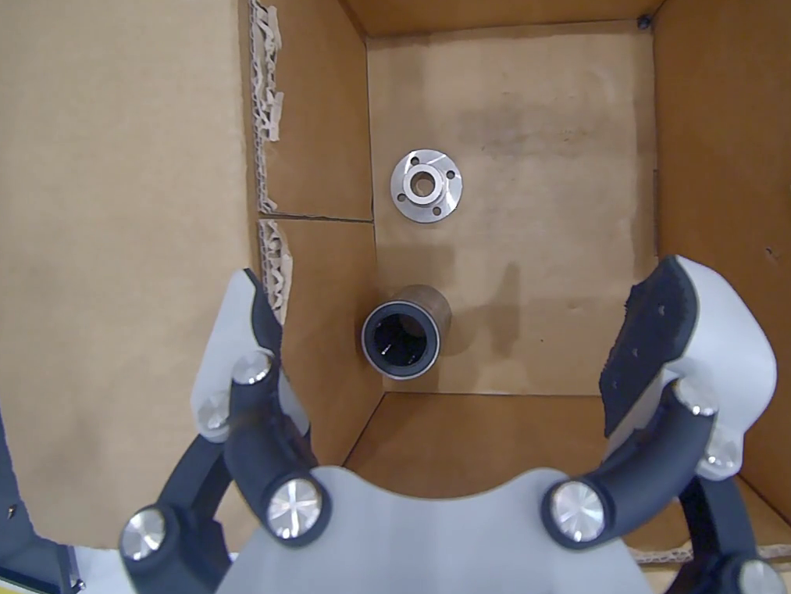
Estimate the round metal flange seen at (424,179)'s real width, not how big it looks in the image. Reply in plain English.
Maybe 55 mm.

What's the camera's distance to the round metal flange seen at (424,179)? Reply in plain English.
I'd estimate 290 mm.

